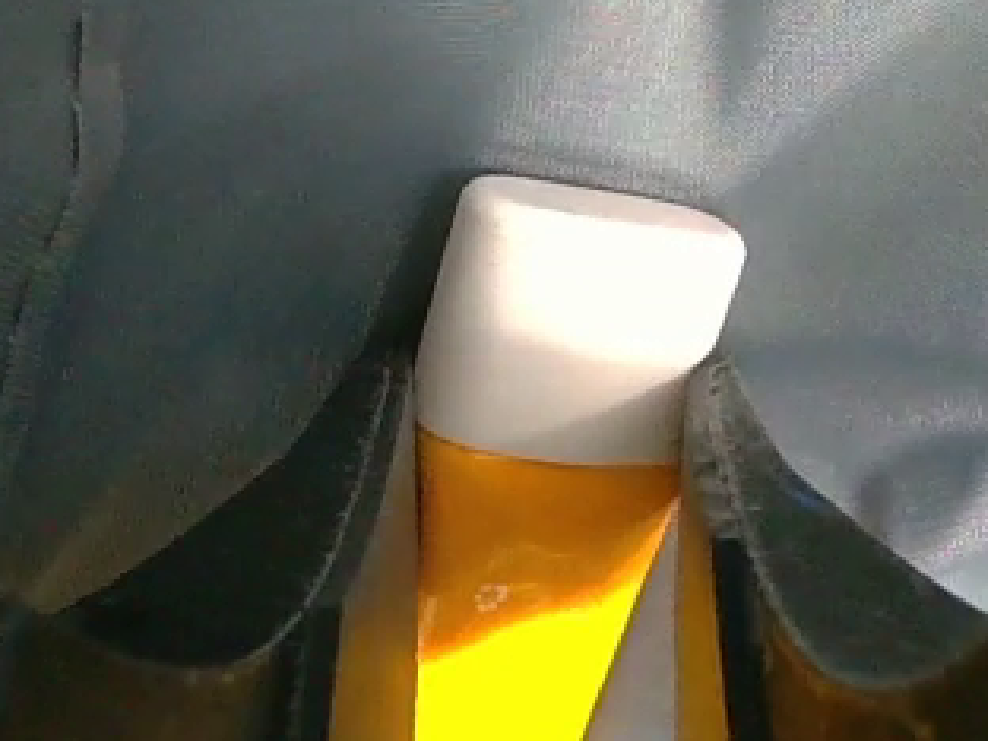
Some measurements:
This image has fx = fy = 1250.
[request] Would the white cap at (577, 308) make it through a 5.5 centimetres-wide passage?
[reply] yes
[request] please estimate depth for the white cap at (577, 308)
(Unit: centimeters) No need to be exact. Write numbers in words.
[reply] twelve centimetres
